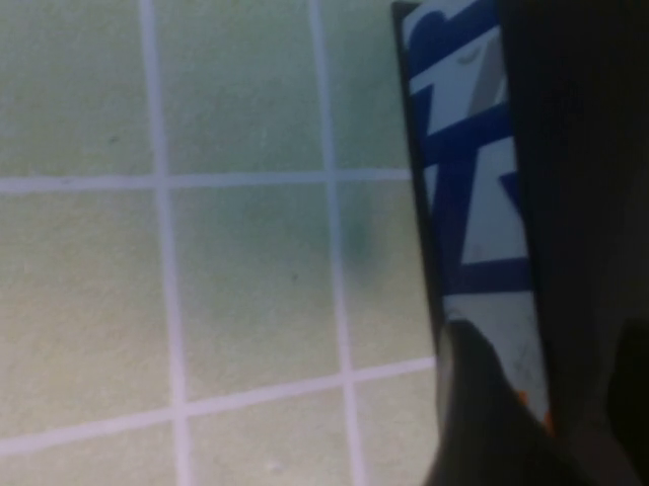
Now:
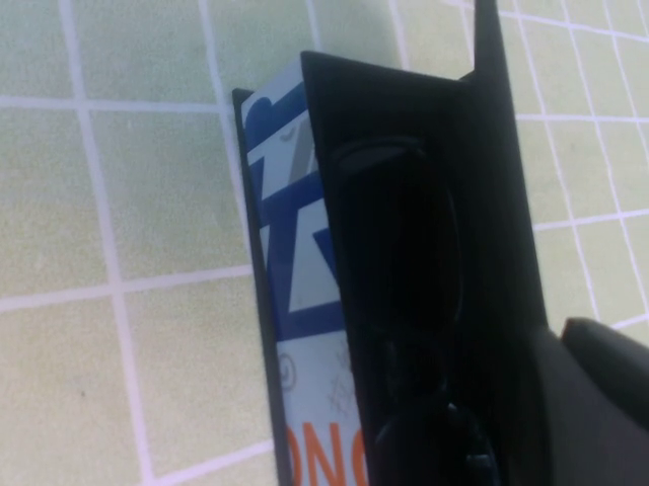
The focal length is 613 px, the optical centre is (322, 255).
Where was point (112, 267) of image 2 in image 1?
[324, 156]
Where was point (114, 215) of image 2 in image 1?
[328, 102]
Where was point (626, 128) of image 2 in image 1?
out of view
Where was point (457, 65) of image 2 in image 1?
out of view
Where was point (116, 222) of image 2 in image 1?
[330, 109]
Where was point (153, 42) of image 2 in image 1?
out of view
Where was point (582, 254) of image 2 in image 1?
out of view
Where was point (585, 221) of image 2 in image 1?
out of view
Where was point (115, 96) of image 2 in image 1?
out of view
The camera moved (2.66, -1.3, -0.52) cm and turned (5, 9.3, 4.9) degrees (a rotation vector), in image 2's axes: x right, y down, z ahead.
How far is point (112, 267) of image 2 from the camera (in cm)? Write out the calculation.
Same point in image 1: (324, 156)
Lens distortion: small
With the camera's turn undone = (324, 156) rotated by (-5, -9.3, -4.9) degrees = (218, 214)
Disparity in x = 218 - 112 = 106 px
Pixels from centre = 218 - 322 = -104 px
Depth = (focal length · move right - pixels from centre · move ahead) / disparity = (613 · 2.66 - (-104) · (-0.52)) / 106 = (1630.58 - 54.08) / 106 = 1576.5 / 106 = 14.9 cm
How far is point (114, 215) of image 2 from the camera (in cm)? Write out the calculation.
Same point in image 1: (328, 102)
Lens distortion: small
With the camera's turn undone = (328, 102) rotated by (-5, -9.3, -4.9) degrees = (218, 160)
Disparity in x = 218 - 114 = 104 px
Pixels from centre = 218 - 322 = -104 px
Depth = (focal length · move right - pixels from centre · move ahead) / disparity = (613 · 2.66 - (-104) · (-0.52)) / 104 = (1630.58 - 54.08) / 104 = 1576.5 / 104 = 15.2 cm
